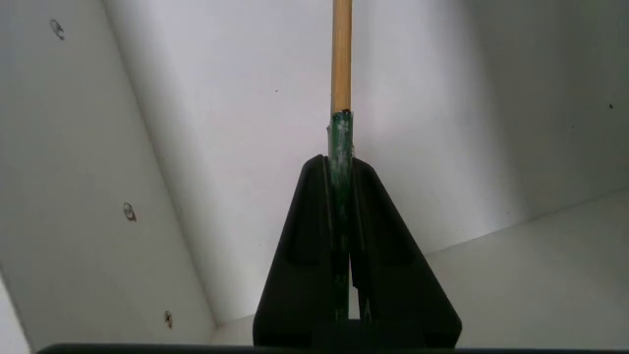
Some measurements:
distance from camera to the spot at (x=510, y=155) = 0.255 m
the spot at (x=132, y=88) vs the spot at (x=42, y=81) nearer = the spot at (x=42, y=81)
the spot at (x=280, y=34) → the spot at (x=510, y=155) length = 0.204 m
